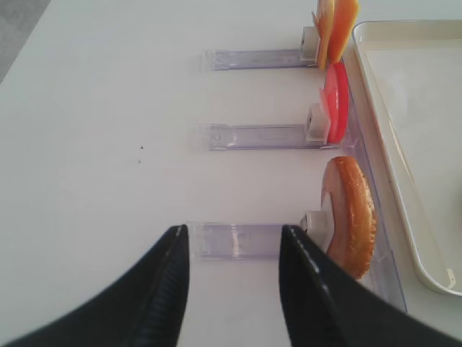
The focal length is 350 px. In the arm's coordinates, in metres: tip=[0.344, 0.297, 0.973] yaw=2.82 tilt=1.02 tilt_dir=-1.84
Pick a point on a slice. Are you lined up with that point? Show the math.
Slice: pixel (350, 249)
Spot straight below the gripper: (253, 343)
Gap right in the picture: about 0.070 m
Gap up in the picture: about 0.043 m
Picture right, in the arm's axes = (cos(yaw), sin(yaw)) = (cos(2.82), sin(2.82)) = (-0.949, 0.316)
Picture up, in the arm's axes = (-sin(yaw), cos(yaw)) = (-0.316, -0.949)
Move = gap right * picture right + gap up * picture up = 0.070 * (-0.949, 0.316) + 0.043 * (-0.316, -0.949) = (-0.080, -0.019) m
New position = tip + move = (0.344, 0.297) + (-0.080, -0.019) = (0.264, 0.278) m
Length of the move = sqrt((-0.080)^2 + (-0.019)^2) = 0.082 m
Lined up (within 0.02 m)? 0.082 >= 0.02, so no
